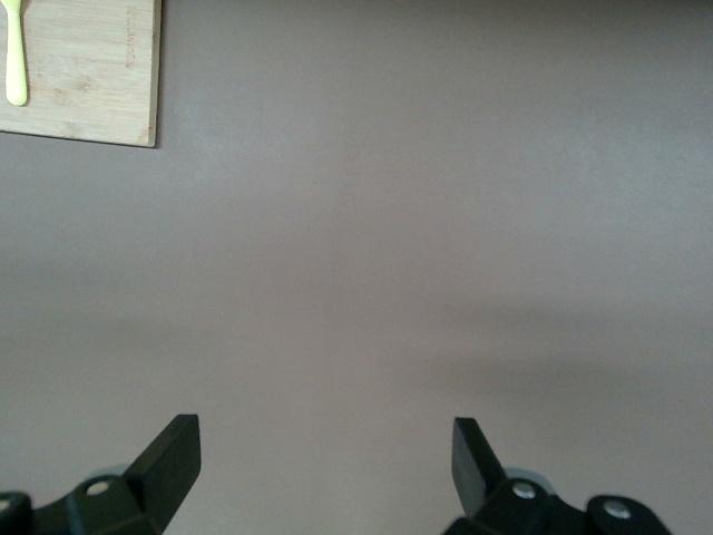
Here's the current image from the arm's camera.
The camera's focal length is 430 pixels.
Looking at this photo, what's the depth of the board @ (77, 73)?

Estimated at 511 millimeters.

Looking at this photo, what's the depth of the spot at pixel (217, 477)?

Estimated at 599 millimeters.

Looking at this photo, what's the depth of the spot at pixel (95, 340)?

Estimated at 575 millimeters.

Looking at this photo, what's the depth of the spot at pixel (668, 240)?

Estimated at 530 millimeters.

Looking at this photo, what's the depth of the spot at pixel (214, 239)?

Estimated at 550 millimeters.

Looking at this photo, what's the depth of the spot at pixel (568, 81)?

Estimated at 507 millimeters.

